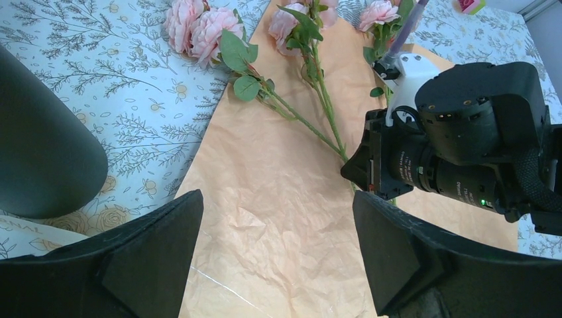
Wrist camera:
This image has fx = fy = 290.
Q: In the picture, is moving to the black vase seen at [53, 158] from the centre a move towards or away from the right edge?
A: away from B: towards
A: A
Q: From the camera's point of view, which way should the gripper move to get away from the black vase seen at [53, 158], right or left?
A: right B: left
A: A
